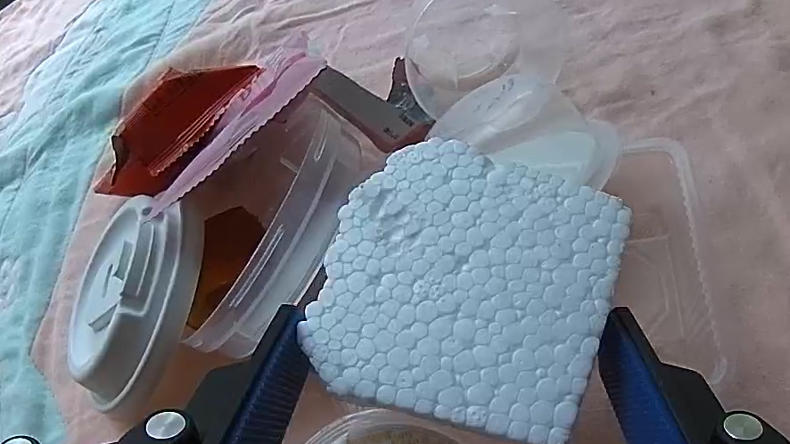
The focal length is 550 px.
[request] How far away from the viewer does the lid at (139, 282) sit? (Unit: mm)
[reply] 154 mm.
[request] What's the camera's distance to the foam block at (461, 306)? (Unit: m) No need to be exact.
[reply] 0.11 m.
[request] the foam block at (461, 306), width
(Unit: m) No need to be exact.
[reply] 0.06 m.
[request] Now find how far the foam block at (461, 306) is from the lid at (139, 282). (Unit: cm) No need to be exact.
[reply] 11 cm.
